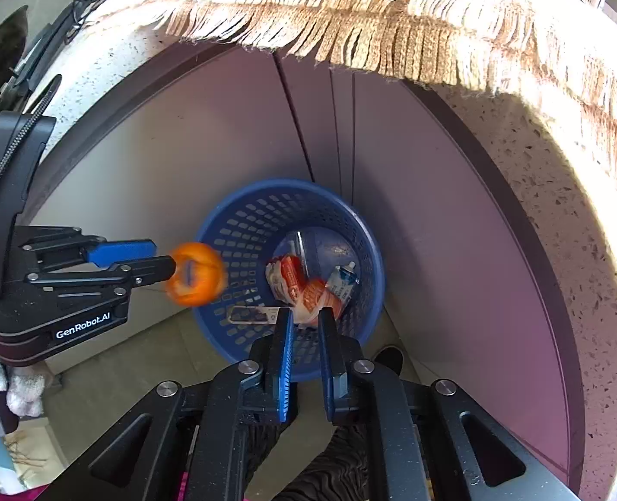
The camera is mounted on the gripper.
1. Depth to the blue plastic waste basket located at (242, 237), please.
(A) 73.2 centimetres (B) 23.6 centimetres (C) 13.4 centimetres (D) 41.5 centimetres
(D) 41.5 centimetres
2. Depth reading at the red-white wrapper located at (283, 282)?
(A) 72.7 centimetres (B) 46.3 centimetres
(B) 46.3 centimetres
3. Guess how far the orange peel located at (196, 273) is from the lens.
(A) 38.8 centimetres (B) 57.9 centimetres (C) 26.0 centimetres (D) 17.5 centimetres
(D) 17.5 centimetres
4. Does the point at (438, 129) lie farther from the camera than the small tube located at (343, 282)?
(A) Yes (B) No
(B) No
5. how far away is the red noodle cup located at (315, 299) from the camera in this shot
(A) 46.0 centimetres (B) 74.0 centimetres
(A) 46.0 centimetres
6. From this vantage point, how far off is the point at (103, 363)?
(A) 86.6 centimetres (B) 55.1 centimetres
(A) 86.6 centimetres
